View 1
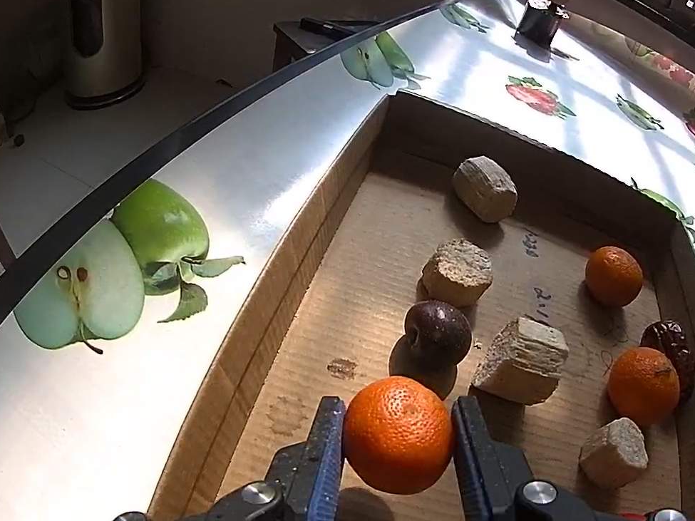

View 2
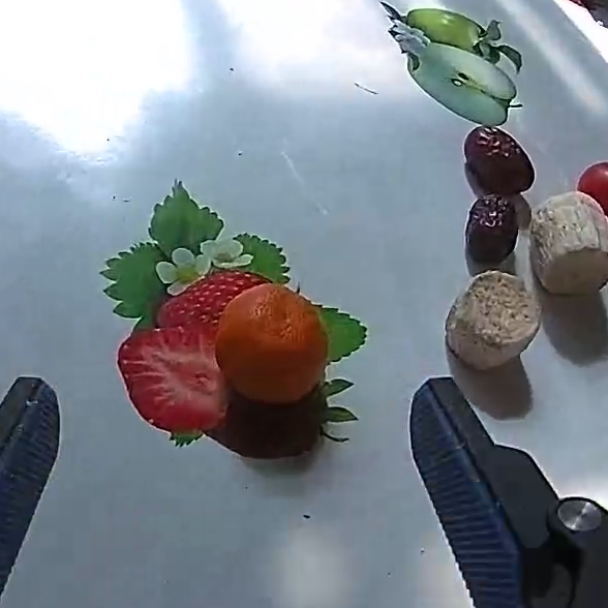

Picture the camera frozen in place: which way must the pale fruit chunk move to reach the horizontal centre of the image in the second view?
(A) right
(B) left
B

